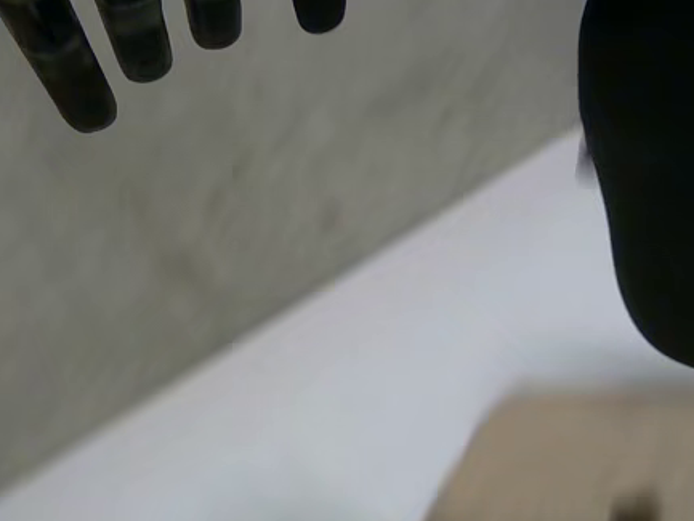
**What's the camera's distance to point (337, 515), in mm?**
Close to 341 mm.

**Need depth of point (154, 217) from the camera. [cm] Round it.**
63 cm or so.

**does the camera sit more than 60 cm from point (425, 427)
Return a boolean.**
false

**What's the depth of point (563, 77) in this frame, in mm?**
Depth: 866 mm.

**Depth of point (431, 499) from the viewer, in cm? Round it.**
Point (431, 499) sits about 32 cm away.

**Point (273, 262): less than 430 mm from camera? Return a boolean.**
false

